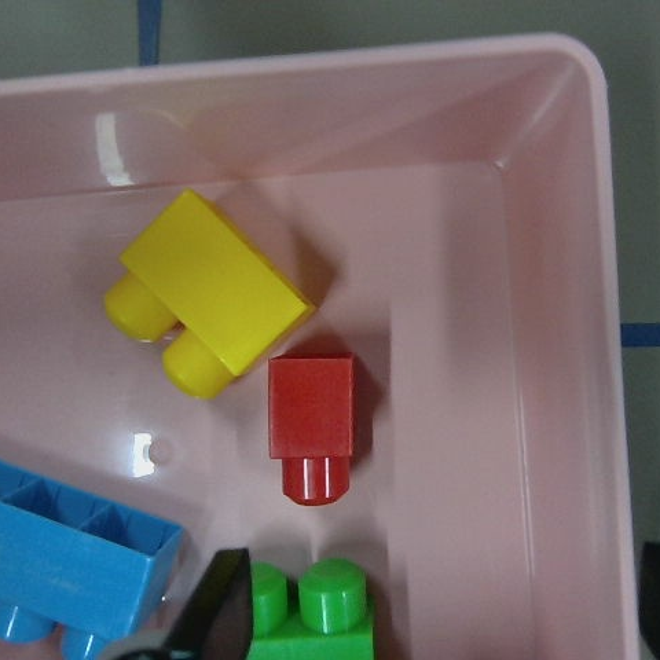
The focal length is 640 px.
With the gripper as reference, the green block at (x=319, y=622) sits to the left.
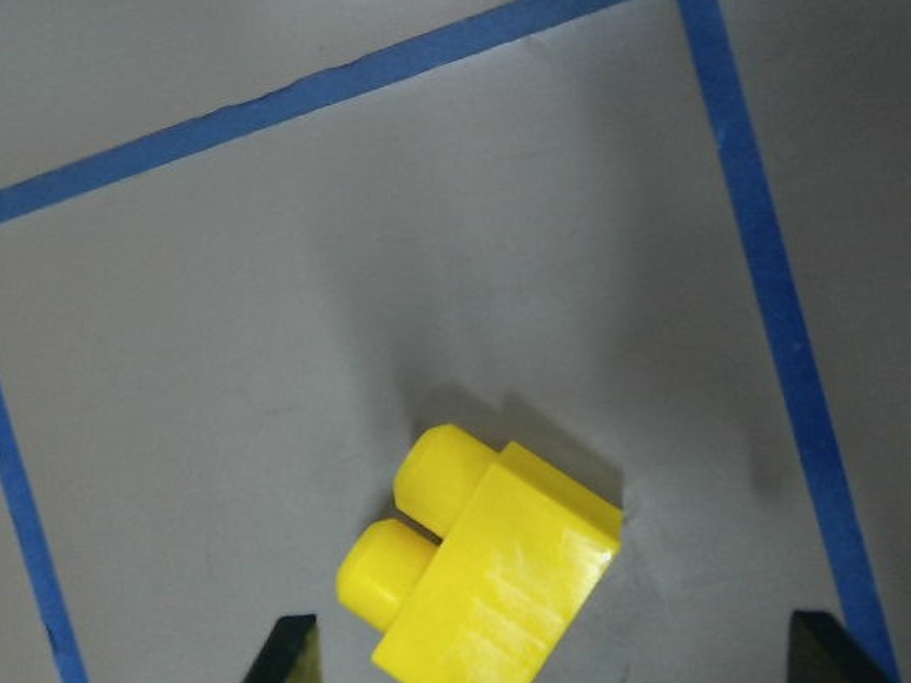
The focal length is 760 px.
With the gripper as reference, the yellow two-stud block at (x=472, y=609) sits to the left.
